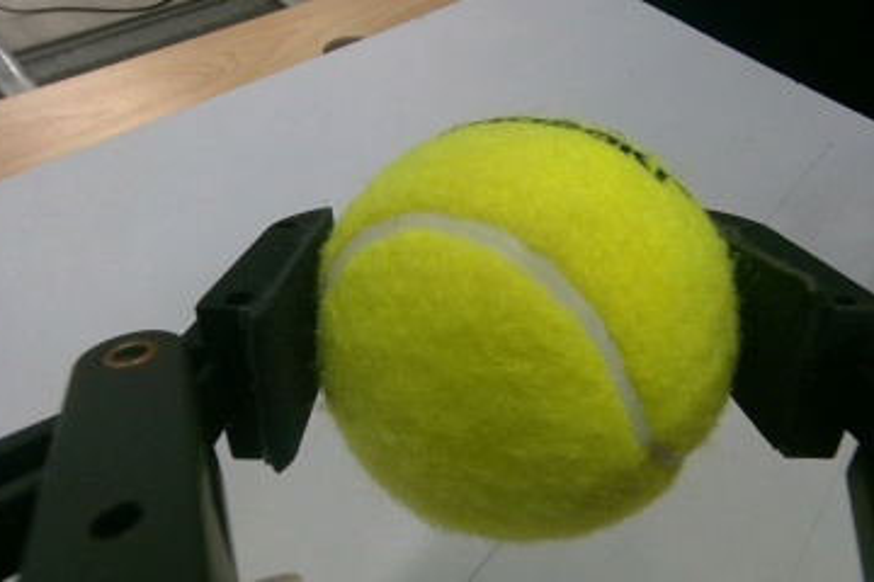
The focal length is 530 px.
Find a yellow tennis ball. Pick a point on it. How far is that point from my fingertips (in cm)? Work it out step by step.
Where the fingertips would meet: at (501, 268), depth ≈ 10.8 cm
Yellow tennis ball: at (525, 326), depth ≈ 6.7 cm
Forward = object depth - fingertip depth = 6.7 - 10.8 = -4.1 cm
Right of the fingertips ≈ 0.1 cm
Down from the fingertips ≈ 0.9 cm
Distance = √(forward² + right² + down²) = √((-4.1)² + 0.1² + 0.9²) = 4.2 cm
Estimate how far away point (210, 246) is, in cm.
25.8
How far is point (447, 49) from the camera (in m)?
0.40
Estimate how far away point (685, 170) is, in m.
0.35
